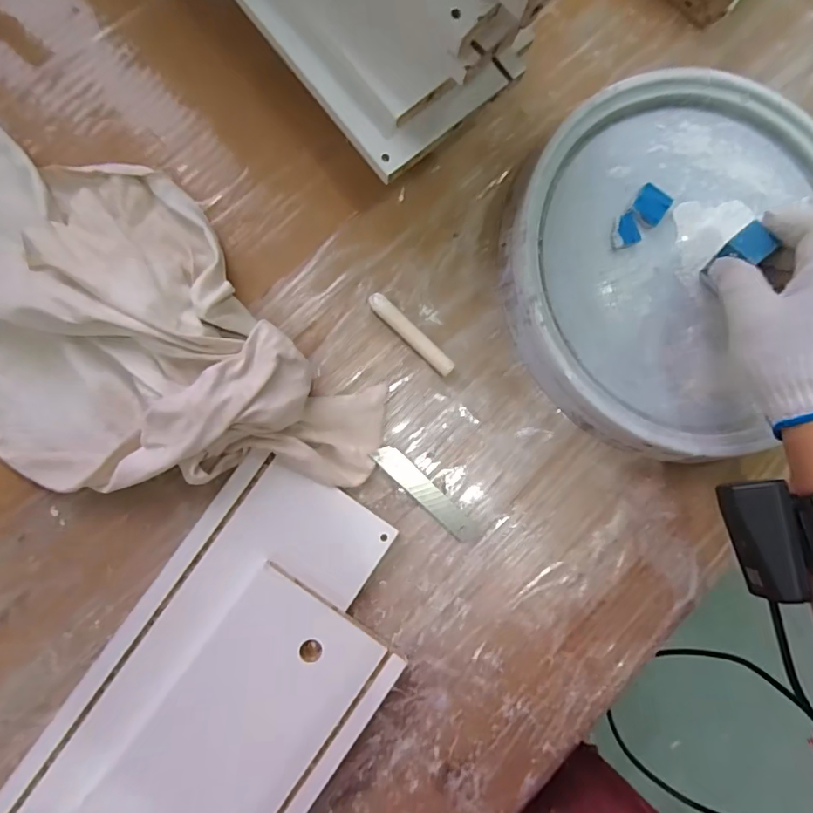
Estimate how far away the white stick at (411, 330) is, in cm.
38.4
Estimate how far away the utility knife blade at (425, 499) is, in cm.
38.5
